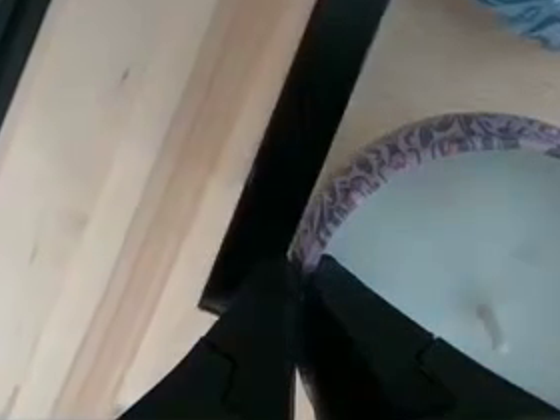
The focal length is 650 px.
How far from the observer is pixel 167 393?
2.50 inches

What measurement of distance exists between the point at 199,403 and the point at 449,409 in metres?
0.023

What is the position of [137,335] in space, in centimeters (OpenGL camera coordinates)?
(-6.5, -5.6, -29.5)

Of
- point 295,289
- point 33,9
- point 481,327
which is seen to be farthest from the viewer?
point 33,9

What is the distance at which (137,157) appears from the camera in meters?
0.282

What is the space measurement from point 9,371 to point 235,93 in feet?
0.540

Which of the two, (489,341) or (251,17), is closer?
(489,341)

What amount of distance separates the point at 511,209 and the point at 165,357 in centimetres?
21.7

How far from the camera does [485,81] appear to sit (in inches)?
10.89

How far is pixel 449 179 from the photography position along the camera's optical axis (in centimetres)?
11.0

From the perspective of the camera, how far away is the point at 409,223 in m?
0.111

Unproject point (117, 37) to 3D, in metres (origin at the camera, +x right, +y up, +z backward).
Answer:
(-0.070, 0.074, -0.273)

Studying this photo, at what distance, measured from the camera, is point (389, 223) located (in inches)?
4.36

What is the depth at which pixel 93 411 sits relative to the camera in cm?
30.1

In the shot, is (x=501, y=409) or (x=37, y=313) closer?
(x=501, y=409)

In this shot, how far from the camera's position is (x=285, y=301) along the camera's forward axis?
87 mm

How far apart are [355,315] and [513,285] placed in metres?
0.043

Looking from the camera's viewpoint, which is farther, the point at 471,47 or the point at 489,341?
the point at 471,47

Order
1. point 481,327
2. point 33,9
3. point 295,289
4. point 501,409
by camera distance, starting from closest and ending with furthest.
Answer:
point 501,409
point 295,289
point 481,327
point 33,9

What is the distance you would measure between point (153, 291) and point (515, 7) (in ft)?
0.717

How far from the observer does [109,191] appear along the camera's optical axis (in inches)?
11.20

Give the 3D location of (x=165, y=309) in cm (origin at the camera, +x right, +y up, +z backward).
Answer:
(-5.2, -4.4, -29.3)

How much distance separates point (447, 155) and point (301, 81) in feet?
0.090
